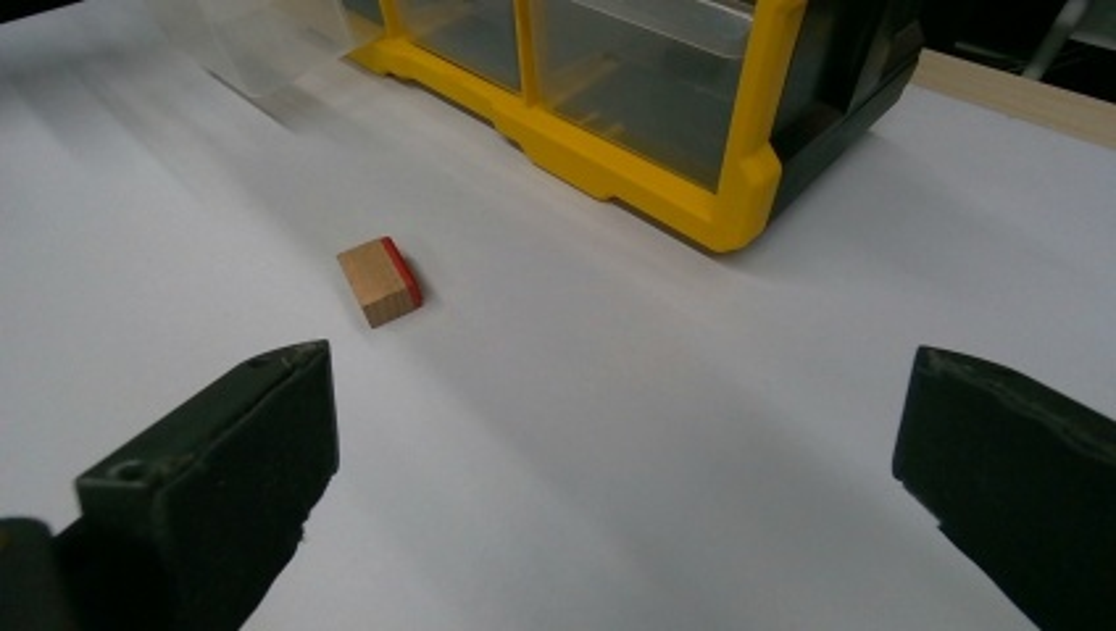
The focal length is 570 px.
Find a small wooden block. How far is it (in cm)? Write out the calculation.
Position in the image: (382, 280)
Opposite edges: (354, 293), (405, 267)
Apparent span = sqrt((405 - 354)**2 + (293 - 267)**2) = 57 px
Actual span ~ 2.3 cm
Depth = focal length * actual span / apparent span = 570 * 2.3 / 57 = 23.0 cm
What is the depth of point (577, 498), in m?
0.188
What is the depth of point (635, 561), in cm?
17.4
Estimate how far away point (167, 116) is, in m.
0.353
